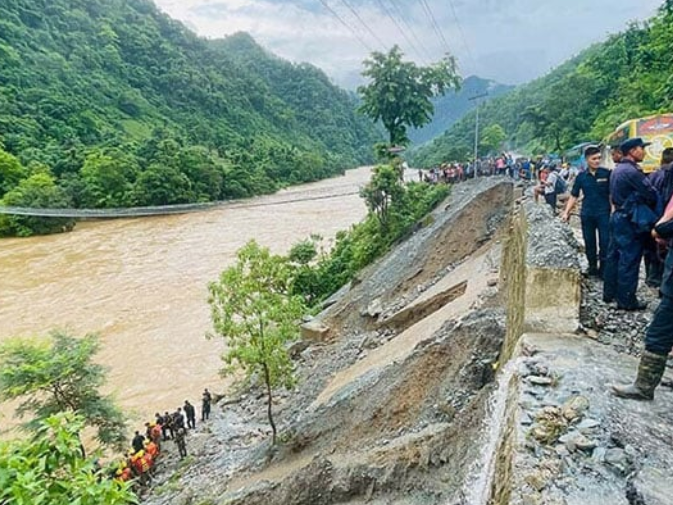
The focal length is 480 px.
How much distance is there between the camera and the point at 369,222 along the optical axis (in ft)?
85.5

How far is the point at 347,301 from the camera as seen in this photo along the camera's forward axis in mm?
18059

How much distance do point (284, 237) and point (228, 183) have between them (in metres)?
25.4

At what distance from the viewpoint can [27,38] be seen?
263ft

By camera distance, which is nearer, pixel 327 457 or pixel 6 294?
pixel 327 457

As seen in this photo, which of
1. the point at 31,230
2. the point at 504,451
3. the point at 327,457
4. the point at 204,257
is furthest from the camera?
the point at 31,230

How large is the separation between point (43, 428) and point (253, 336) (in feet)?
25.8

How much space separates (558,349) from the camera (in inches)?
168

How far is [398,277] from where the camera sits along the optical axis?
1711 cm

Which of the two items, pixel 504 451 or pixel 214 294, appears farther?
pixel 214 294

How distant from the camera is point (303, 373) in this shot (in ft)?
46.2

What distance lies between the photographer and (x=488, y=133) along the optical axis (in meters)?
67.8

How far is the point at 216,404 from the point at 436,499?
462 inches

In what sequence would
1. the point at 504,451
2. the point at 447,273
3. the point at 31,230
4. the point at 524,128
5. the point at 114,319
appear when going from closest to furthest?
the point at 504,451, the point at 447,273, the point at 114,319, the point at 31,230, the point at 524,128

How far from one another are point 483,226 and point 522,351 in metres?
14.4

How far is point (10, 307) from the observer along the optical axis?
77.5 feet

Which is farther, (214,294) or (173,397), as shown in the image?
(173,397)

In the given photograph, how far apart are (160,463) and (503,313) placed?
31.7 ft

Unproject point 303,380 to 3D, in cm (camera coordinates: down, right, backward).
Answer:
(356, -92, -1344)

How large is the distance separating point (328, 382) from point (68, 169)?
158 ft

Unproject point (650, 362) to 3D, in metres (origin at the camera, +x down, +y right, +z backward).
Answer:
(0.77, 2.21, -3.32)

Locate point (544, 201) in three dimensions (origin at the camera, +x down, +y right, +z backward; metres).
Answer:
(-1.19, 4.89, -11.14)

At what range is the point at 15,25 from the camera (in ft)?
264
